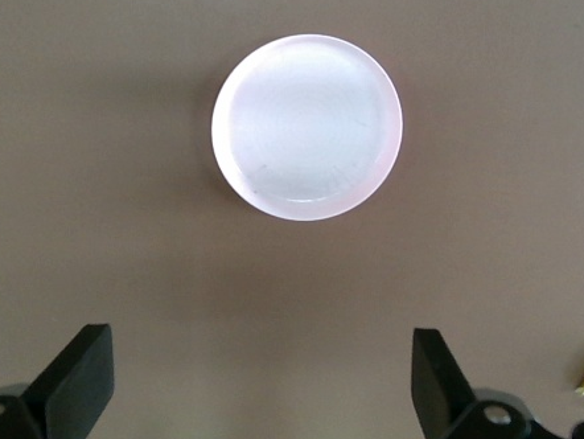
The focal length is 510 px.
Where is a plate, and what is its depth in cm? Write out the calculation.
Position in the image: (307, 118)
Edge pixels: (212, 127), (402, 127)
Size in the image = 402 - 212 = 190 px
Actual size: about 18.5 cm
Distance = focal length * actual size / size in the image = 510 * 18.5 / 190 = 49.7 cm
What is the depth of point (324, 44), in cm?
48.2
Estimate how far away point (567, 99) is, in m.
0.53
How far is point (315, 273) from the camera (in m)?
0.56
